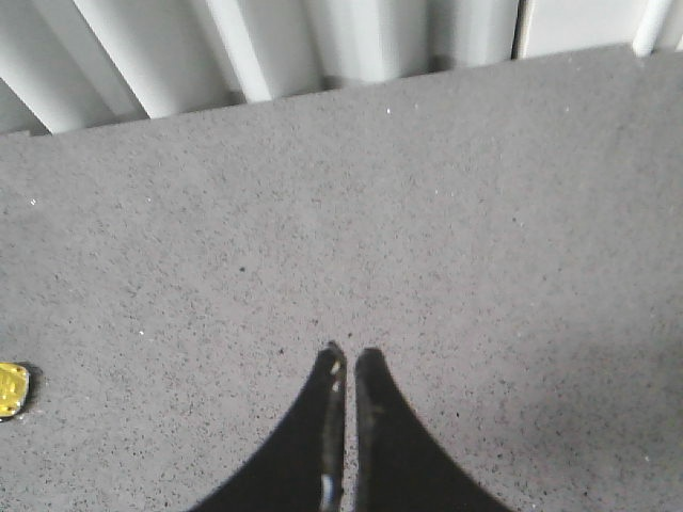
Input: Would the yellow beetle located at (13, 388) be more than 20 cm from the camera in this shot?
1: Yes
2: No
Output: 1: Yes
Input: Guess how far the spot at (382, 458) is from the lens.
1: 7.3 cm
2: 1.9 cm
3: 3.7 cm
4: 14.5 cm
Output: 1: 7.3 cm
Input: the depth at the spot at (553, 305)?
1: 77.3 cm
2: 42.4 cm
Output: 2: 42.4 cm
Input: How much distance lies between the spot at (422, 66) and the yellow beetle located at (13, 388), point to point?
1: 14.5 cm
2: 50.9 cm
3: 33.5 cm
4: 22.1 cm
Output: 2: 50.9 cm
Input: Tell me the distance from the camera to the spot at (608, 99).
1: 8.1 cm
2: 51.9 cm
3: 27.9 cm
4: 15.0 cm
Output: 2: 51.9 cm
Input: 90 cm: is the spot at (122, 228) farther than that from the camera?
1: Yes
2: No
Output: 2: No
